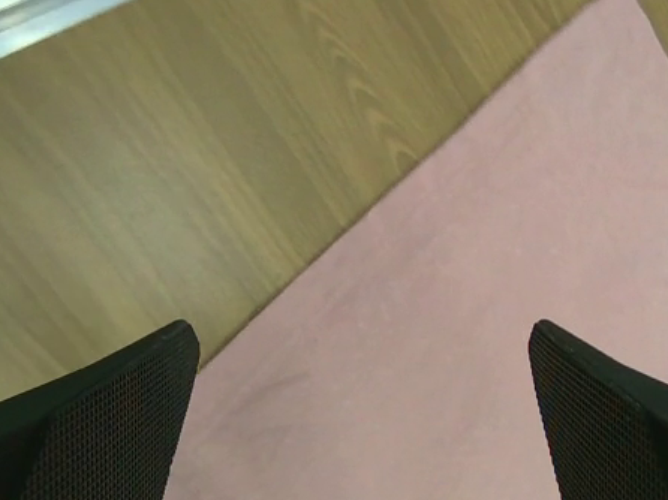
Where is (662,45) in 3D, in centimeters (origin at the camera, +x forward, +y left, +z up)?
(45.1, -26.5, 16.5)

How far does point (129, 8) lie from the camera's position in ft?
1.019

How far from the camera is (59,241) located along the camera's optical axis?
293 mm

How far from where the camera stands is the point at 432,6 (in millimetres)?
375

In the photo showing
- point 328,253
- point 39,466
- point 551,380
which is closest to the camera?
point 39,466

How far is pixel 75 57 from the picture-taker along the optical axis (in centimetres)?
30.1

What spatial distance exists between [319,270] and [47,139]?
0.497 feet

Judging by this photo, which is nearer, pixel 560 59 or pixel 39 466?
pixel 39 466

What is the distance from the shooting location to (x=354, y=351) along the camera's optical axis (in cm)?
34.2

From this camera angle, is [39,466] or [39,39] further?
[39,39]

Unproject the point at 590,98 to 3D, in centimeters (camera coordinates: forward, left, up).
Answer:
(41.8, -18.9, 11.2)

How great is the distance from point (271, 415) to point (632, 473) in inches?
10.16

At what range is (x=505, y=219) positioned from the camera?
1.265 feet

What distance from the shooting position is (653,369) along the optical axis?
0.428 m

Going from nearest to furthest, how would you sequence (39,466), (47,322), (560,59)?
(39,466) < (47,322) < (560,59)

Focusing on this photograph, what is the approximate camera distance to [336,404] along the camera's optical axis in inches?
13.25

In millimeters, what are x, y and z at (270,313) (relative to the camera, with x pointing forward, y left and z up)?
(326, 34, -35)

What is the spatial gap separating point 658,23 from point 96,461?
20.06 inches

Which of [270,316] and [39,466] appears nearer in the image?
[39,466]

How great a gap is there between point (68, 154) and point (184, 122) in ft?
0.193

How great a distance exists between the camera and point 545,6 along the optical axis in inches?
16.11

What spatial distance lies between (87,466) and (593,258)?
389 mm

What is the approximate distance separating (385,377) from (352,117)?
15.6 cm
